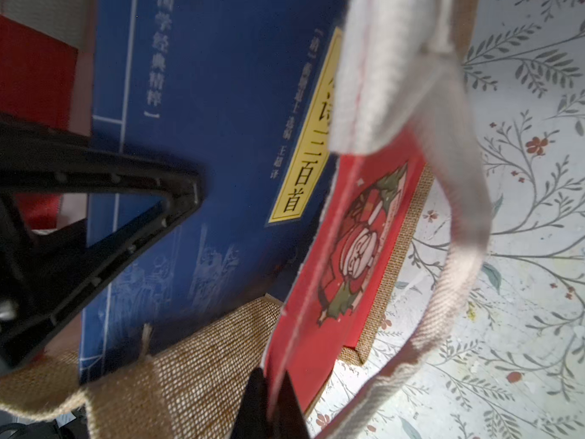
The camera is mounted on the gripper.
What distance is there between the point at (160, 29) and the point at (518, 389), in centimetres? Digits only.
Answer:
32.7
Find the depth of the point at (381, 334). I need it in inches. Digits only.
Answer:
11.1
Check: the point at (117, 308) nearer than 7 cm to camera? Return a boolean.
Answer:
False
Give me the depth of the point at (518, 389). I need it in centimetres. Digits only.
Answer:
24.4
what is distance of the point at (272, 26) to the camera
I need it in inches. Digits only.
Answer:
4.1
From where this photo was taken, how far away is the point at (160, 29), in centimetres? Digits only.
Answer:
8.1
